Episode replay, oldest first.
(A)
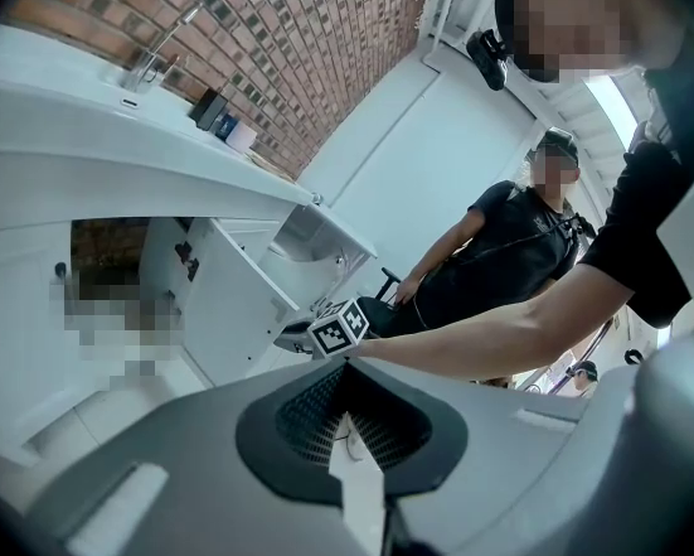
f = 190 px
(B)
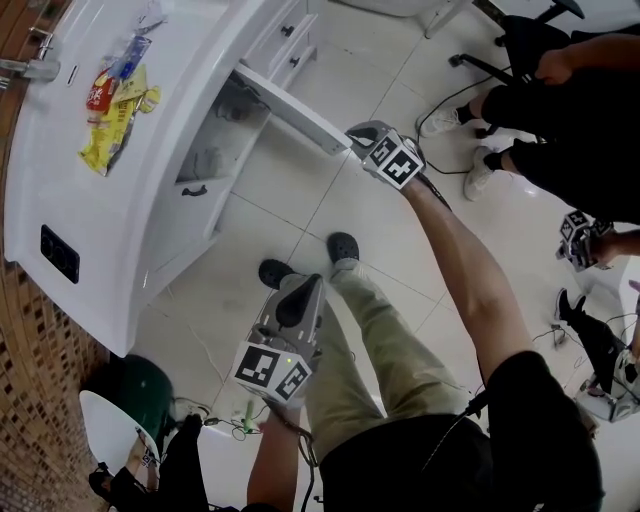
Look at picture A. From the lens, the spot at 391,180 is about 136.9 cm away.
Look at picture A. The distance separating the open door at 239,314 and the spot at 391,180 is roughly 141.8 cm.
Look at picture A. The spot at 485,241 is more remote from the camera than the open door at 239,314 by 18.6 cm.
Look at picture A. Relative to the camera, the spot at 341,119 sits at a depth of 123.9 cm.
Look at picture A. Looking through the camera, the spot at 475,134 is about 116.7 cm away.
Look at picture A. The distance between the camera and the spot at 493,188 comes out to 58.1 cm.
